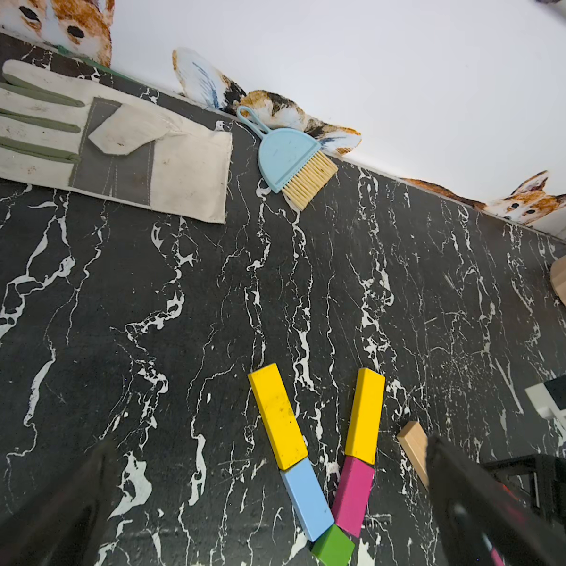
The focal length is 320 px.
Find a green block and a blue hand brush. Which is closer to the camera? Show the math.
Green block: pixel (332, 549), depth ≈ 28.9 cm
Blue hand brush: pixel (298, 170), depth ≈ 44.1 cm
Comparison: 28.9 < 44.1
Closer to the camera: green block
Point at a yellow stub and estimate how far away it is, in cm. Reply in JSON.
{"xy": [288, 446], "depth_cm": 30.6}
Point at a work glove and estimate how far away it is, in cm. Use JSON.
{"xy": [71, 134], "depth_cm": 33.4}
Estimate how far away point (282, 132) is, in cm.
45.3
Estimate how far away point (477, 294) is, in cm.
50.9
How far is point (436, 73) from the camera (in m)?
0.404
